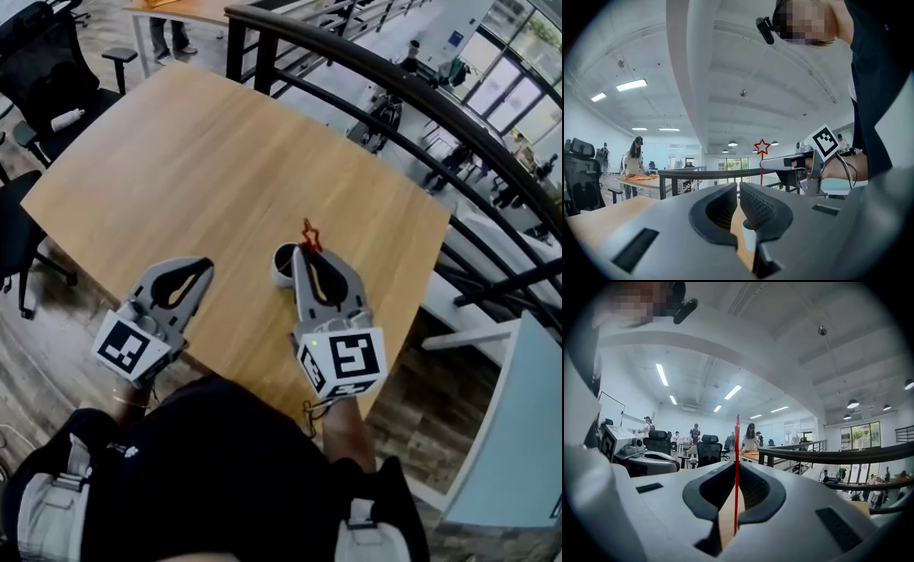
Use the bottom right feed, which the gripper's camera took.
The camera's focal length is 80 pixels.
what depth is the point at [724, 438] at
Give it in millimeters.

Approx. 5839 millimeters.

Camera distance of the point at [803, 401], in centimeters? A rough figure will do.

Approx. 204 centimeters.

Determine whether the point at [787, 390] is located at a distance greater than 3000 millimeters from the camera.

No.

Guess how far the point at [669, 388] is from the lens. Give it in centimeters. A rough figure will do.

Approx. 359 centimeters.

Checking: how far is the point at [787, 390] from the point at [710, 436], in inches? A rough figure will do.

Approx. 79 inches.

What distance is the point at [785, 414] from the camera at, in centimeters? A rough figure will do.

Approx. 521 centimeters.

